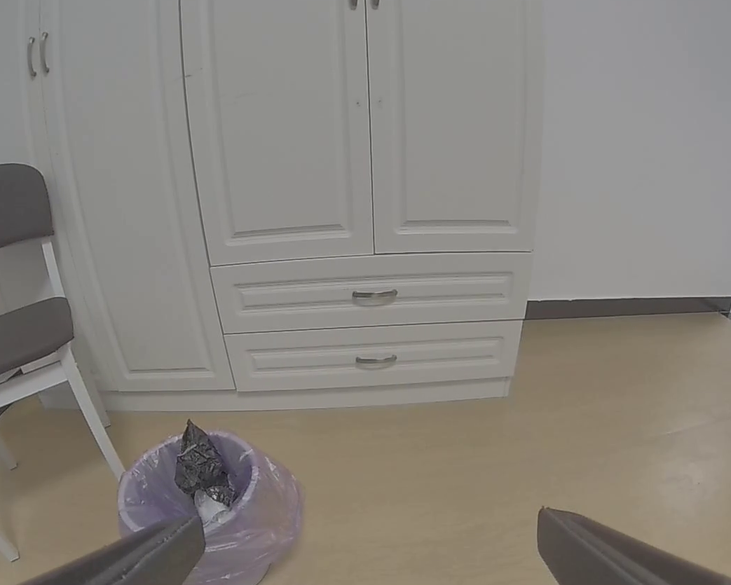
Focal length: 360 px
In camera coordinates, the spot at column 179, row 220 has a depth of 80.6 centimetres.
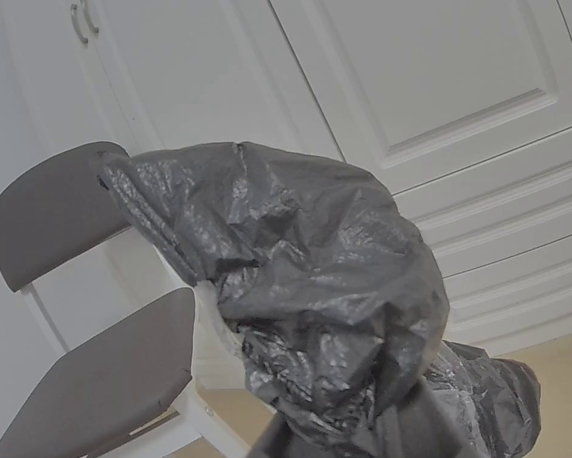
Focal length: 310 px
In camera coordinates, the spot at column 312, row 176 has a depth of 7.0 centimetres.
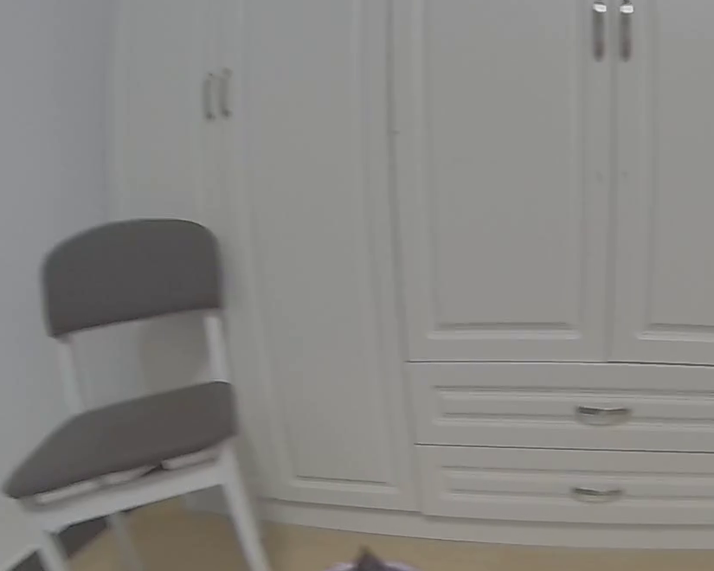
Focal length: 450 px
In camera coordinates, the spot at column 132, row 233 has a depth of 100.4 centimetres.
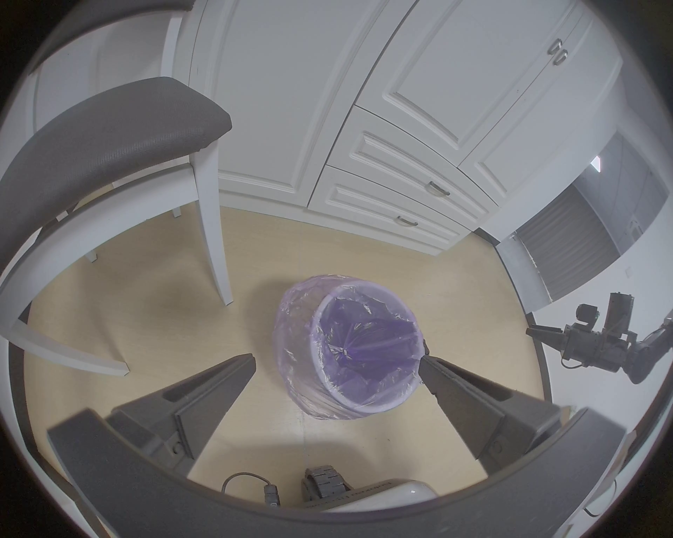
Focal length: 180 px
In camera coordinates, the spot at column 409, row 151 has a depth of 45.2 centimetres.
